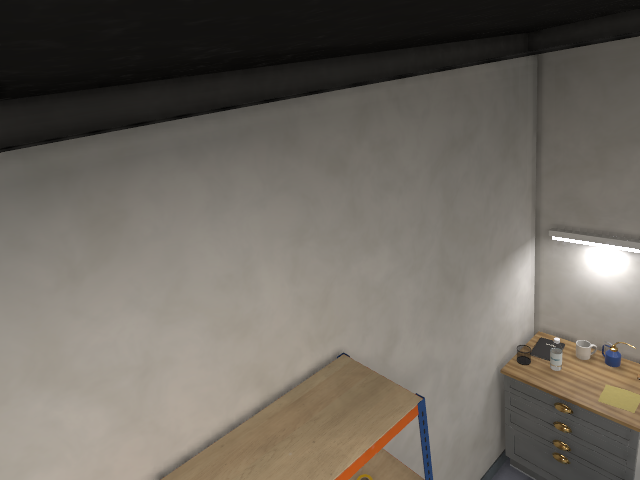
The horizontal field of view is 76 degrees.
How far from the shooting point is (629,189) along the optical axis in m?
2.16

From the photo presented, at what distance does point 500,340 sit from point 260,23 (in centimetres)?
252.8

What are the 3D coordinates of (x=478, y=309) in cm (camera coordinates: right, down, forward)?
(90.6, 39.7, 232.7)

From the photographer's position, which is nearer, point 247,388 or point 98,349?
point 98,349

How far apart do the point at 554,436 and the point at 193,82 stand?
273.3 cm

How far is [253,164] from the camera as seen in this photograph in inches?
49.83

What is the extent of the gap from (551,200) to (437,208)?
1.03 meters

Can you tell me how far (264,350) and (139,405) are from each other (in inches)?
16.45

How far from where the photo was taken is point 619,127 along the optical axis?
209.6 centimetres

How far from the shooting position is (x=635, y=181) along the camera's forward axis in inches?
83.61

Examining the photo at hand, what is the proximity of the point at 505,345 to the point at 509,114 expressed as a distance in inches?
56.69

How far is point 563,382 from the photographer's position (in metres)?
2.37

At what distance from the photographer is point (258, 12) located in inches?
19.66

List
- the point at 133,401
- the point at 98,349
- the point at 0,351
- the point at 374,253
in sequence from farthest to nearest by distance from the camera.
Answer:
the point at 374,253, the point at 133,401, the point at 98,349, the point at 0,351

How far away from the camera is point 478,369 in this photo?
2.45 meters

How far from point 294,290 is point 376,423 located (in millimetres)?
510

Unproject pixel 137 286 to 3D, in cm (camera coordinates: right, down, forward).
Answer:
(-49.6, 12.6, 110.5)

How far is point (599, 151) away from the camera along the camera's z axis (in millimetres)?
2201

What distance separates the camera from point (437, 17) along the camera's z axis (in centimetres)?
87.3

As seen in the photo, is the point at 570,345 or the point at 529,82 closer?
the point at 529,82

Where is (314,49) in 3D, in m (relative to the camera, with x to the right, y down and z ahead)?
(-0.015, -0.504, 1.077)

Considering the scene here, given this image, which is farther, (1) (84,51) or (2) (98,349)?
(2) (98,349)

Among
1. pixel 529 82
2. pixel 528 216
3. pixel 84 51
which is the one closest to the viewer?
pixel 84 51
